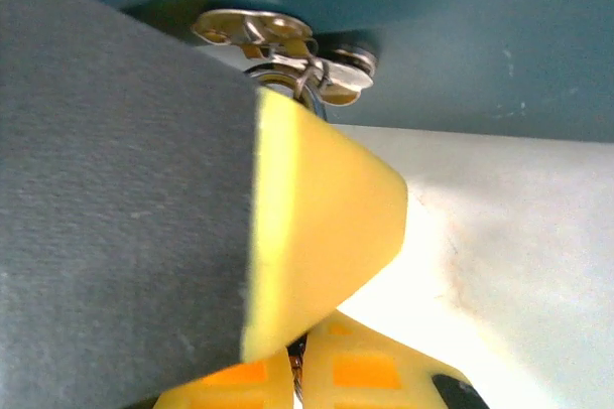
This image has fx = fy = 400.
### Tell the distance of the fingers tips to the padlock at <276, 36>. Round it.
7 centimeters.

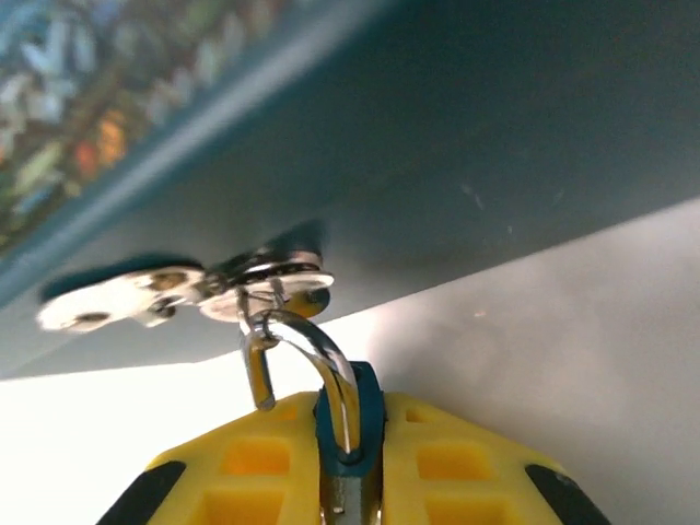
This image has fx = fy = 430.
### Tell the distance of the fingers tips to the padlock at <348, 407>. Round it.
3 centimeters.

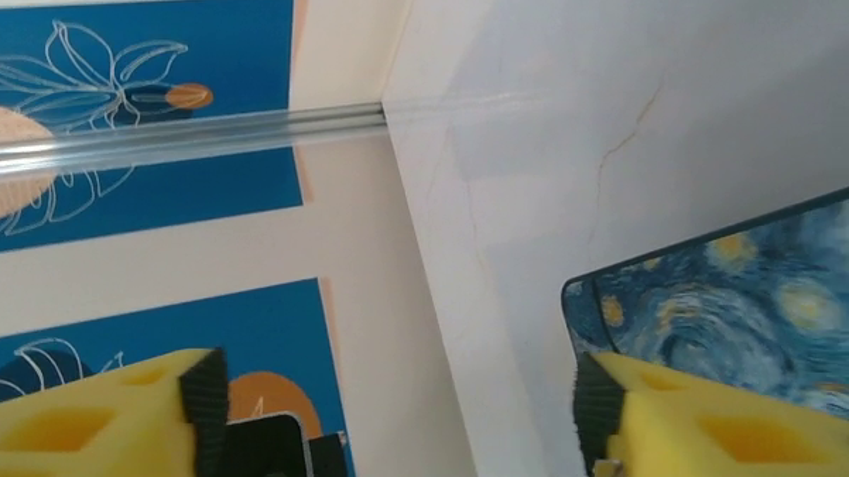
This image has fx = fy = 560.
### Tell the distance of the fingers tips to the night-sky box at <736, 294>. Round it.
12 centimeters.

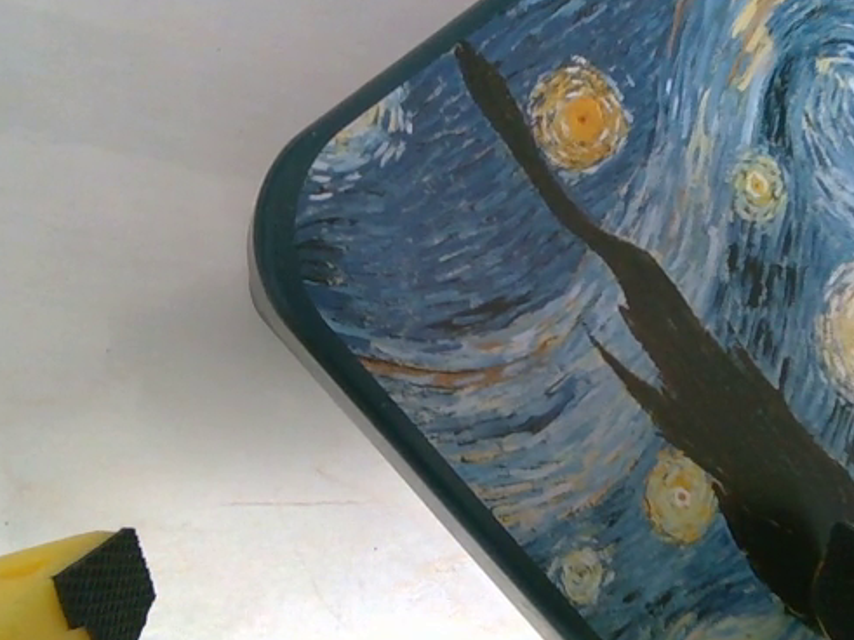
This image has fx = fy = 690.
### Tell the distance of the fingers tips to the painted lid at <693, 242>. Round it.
6 centimeters.

